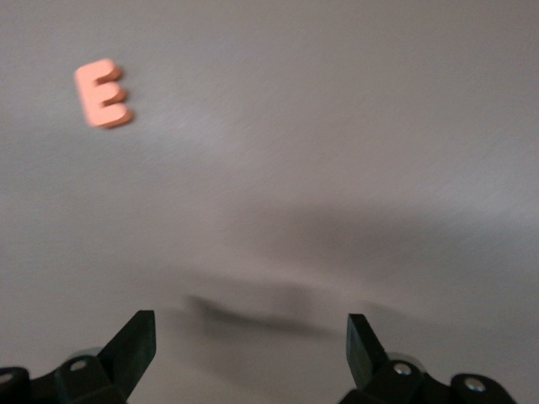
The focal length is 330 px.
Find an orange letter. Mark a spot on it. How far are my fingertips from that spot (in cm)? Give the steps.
Where the fingertips would meet: at (251, 328), depth ≈ 16.4 cm
Orange letter: at (99, 94), depth ≈ 17.2 cm
Ahead = object depth - fingertip depth = 17.2 - 16.4 = 0.8 cm
Right of the fingertips ≈ -8.1 cm
Down from the fingertips ≈ -12.1 cm
Straight-line distance = √(ahead² + right² + down²) = √(0.8² + (-8.1)² + (-12.1)²) = 14.6 cm
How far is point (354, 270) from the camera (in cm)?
17.8
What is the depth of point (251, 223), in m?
0.179
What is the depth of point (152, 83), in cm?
17.7
